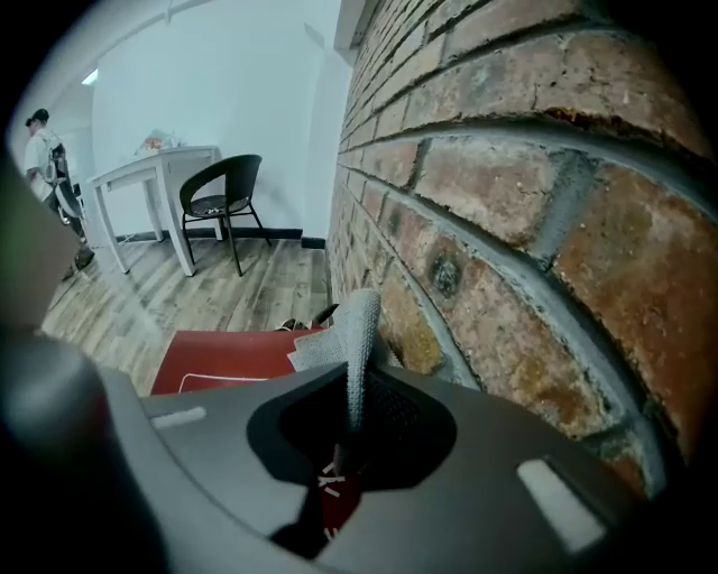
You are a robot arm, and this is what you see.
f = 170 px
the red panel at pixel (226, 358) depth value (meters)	0.103
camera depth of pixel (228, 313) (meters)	0.709
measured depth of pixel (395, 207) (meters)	0.173
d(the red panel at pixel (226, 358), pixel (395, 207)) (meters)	0.209
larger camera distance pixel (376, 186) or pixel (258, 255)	pixel (258, 255)
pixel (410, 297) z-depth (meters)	0.143
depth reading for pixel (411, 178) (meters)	0.139
